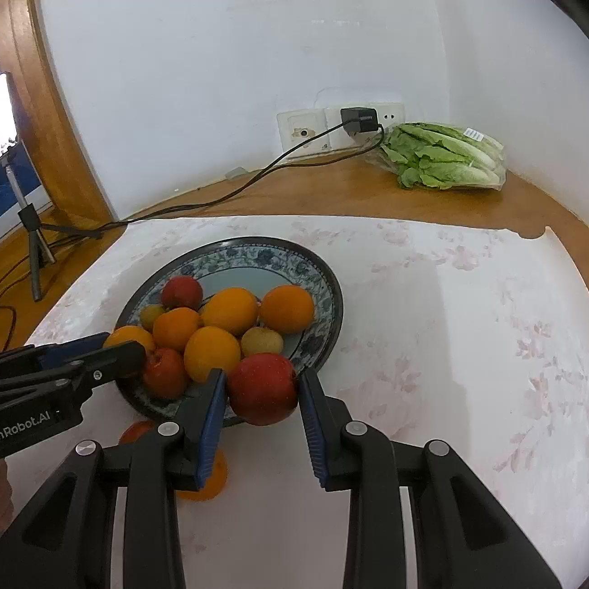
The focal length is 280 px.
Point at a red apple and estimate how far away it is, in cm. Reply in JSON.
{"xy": [262, 391], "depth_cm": 10.5}
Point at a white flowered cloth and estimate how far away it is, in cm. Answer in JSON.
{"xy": [473, 338], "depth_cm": 15.0}
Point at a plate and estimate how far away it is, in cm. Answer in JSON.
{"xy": [257, 264], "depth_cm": 24.0}
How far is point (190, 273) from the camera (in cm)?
24.9
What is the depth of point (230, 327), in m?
0.170
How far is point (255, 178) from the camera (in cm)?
36.8
